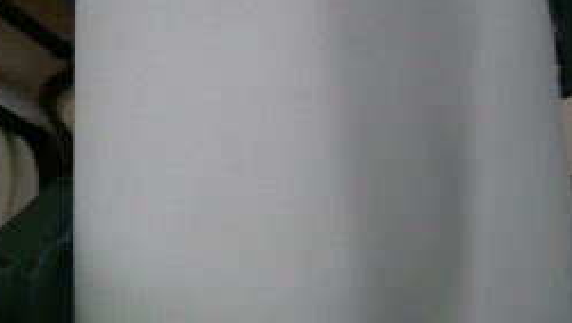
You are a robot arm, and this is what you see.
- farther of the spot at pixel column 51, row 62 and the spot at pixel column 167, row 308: the spot at pixel column 51, row 62
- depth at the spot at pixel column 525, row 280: 2 in
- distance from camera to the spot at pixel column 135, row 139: 2 in
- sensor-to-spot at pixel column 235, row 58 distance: 2 in
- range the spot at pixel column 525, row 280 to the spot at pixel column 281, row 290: 1 in
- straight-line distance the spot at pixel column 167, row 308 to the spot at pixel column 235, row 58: 1 in
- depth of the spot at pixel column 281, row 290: 2 in
